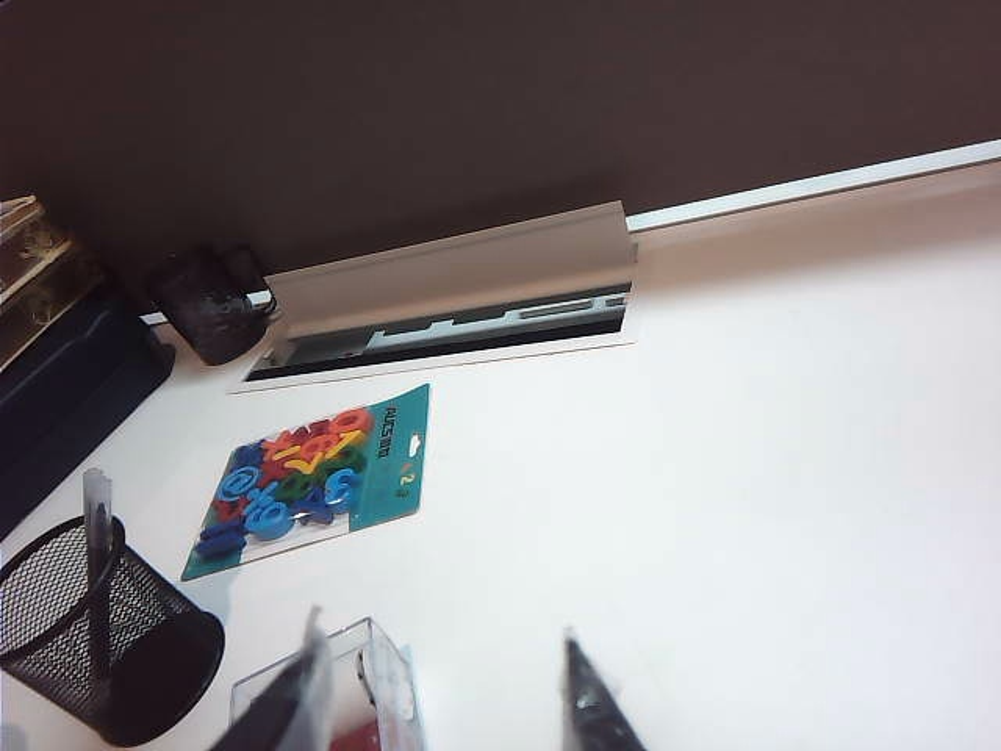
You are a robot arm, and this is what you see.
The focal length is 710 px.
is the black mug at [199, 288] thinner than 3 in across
No.

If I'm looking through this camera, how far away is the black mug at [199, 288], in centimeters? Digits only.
68.4

